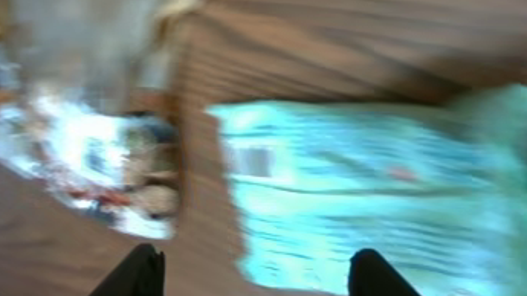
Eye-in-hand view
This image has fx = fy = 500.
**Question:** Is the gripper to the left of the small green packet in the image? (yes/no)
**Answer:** Yes

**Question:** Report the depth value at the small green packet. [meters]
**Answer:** 0.165 meters

